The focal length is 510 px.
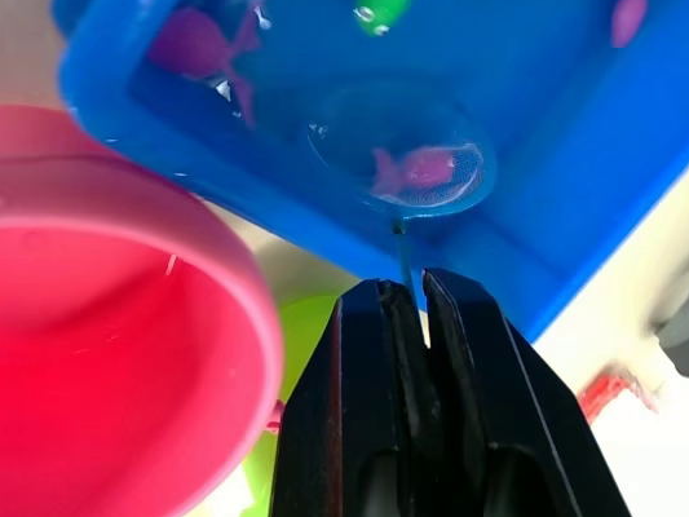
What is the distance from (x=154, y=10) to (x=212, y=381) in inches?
4.00

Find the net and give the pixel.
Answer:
(402, 150)

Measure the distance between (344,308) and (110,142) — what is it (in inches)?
2.35

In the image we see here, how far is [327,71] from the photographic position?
0.563ft

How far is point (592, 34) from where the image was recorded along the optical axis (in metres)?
0.216

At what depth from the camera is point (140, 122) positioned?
0.101m

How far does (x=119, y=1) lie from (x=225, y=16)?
0.065 metres

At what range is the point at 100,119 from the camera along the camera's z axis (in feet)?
0.318

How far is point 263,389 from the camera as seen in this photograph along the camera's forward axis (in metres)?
0.131

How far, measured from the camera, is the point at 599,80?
8.96 inches

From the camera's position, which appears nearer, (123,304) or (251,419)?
(251,419)

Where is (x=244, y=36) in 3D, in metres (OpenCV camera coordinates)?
(-0.029, -0.065, 0.152)

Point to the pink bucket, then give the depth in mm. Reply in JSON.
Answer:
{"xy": [74, 354], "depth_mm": 182}

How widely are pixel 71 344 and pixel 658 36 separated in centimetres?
26.9

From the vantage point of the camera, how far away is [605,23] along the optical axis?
0.216 metres

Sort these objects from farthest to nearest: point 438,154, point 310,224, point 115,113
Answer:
point 438,154, point 310,224, point 115,113

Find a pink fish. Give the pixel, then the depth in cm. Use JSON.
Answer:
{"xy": [422, 167], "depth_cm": 20.0}

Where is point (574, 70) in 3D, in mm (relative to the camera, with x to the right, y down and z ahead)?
(103, -84, 222)

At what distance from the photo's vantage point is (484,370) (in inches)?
2.43
